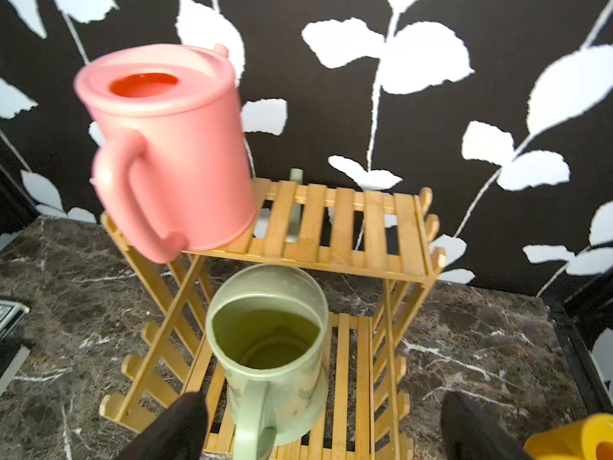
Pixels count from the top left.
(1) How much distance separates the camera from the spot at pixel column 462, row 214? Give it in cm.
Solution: About 47.1 cm.
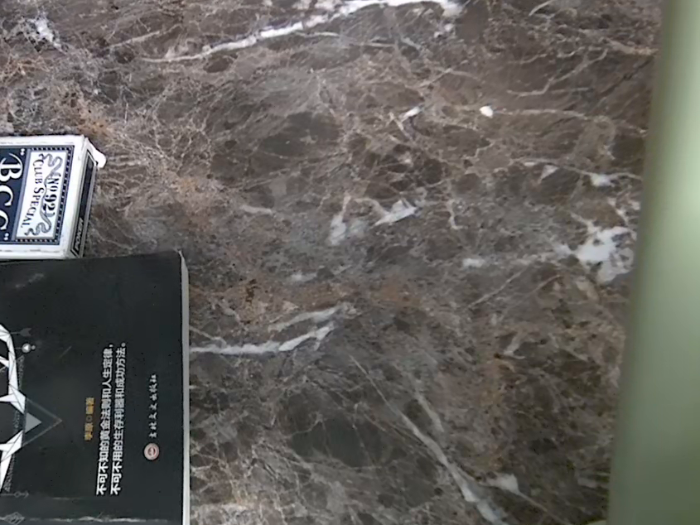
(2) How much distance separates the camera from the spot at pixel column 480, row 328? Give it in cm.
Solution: About 27.4 cm.
